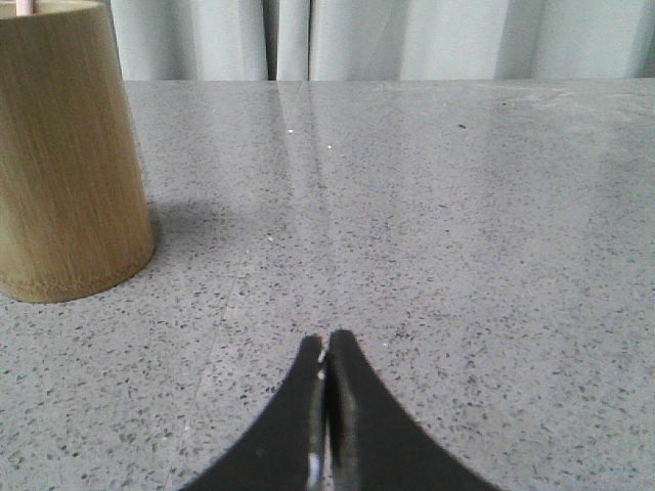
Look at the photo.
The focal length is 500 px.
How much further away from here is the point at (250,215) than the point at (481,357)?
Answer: Approx. 4.5 in
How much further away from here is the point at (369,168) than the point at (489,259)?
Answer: Approx. 4.6 in
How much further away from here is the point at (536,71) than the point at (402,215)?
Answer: Approx. 12.9 in
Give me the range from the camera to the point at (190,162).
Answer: Approx. 16.0 in
